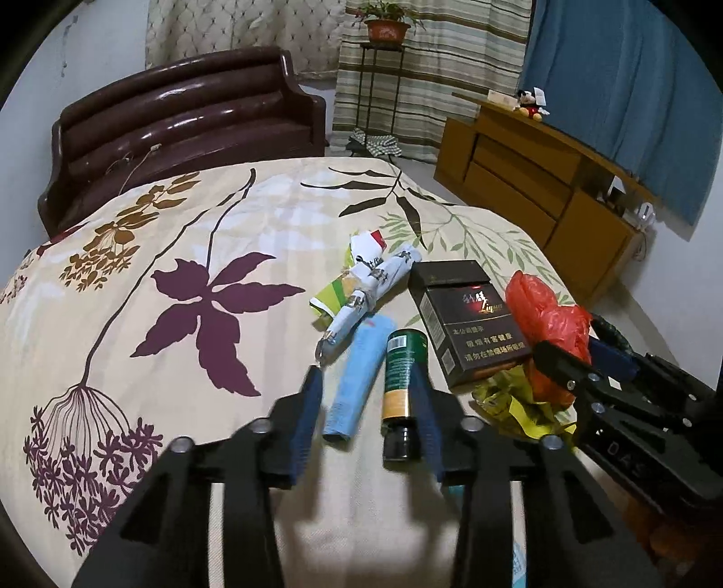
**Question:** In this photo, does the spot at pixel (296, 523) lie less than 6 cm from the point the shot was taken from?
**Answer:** No.

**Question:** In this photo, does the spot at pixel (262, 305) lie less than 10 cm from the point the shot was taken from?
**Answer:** No.

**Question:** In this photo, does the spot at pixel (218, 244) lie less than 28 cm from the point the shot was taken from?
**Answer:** Yes.

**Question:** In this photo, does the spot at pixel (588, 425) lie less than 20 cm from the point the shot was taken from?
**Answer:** Yes.

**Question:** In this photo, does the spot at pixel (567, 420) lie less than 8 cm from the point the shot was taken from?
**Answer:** No.

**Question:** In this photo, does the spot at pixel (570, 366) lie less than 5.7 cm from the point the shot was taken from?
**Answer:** No.

